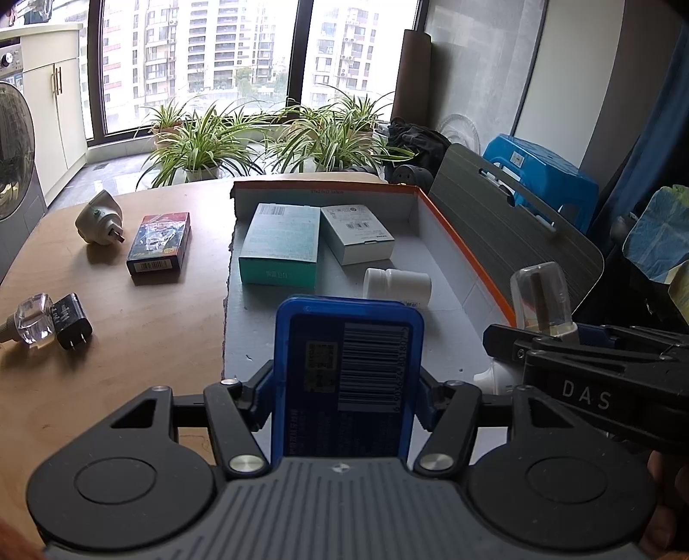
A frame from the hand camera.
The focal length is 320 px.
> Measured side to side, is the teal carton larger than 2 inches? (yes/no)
Yes
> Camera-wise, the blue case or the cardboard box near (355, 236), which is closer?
The blue case
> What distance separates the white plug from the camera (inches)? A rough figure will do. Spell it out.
Eleven inches
